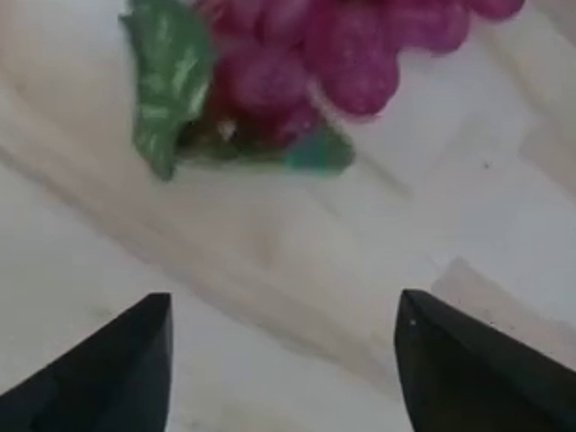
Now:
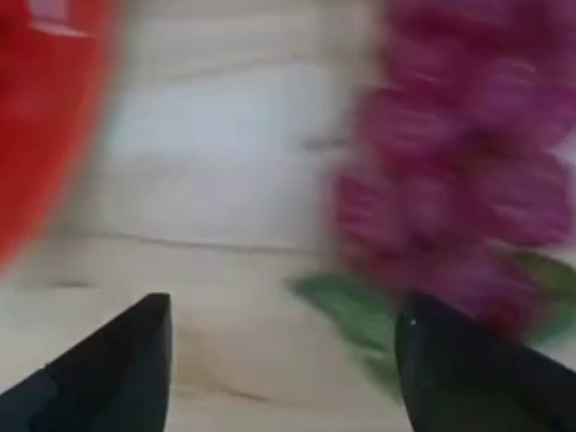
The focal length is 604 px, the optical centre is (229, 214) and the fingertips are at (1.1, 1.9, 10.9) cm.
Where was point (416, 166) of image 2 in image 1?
out of view
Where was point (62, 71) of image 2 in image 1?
out of view
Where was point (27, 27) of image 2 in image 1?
out of view
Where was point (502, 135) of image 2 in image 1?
out of view
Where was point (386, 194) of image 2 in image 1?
out of view
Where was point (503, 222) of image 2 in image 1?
[334, 56]
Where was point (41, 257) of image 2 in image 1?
out of view
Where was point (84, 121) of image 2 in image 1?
out of view
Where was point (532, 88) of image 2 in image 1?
out of view
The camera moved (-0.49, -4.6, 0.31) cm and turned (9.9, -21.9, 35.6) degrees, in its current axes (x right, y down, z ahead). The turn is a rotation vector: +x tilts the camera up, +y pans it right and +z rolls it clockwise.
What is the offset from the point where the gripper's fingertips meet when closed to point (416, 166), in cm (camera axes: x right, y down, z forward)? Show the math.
In image 1: out of view, so can't triangulate
Estimated depth ≈ 15.7 cm
Right of the camera = (x - centre x) · depth / focal length = (416 - 229) · 15.7 / 604 = 4.9 cm
Down from the camera = (y - centre y) · depth / focal length = (166 - 214) · 15.7 / 604 = -1.2 cm
From the fingertips = (right, down, depth) - fingertips = (4.9, -1.2, 15.7) - (1.1, 1.9, 10.9) = (3.8, -3.1, 4.8) cm
Between the fingers? no
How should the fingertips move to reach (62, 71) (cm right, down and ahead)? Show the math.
In image 1: out of view, so can't triangulate
Estimated depth ≈ 17.4 cm
Right of the camera = (x - centre x) · depth / focal length = (62 - 229) · 17.4 / 604 = -4.8 cm
Down from the camera = (y - centre y) · depth / focal length = (71 - 214) · 17.4 / 604 = -4.1 cm
From the fingertips = (right, down, depth) - fingertips = (-4.8, -4.1, 17.4) - (1.1, 1.9, 10.9) = (-5.9, -6.0, 6.5) cm
Between the fingers? no
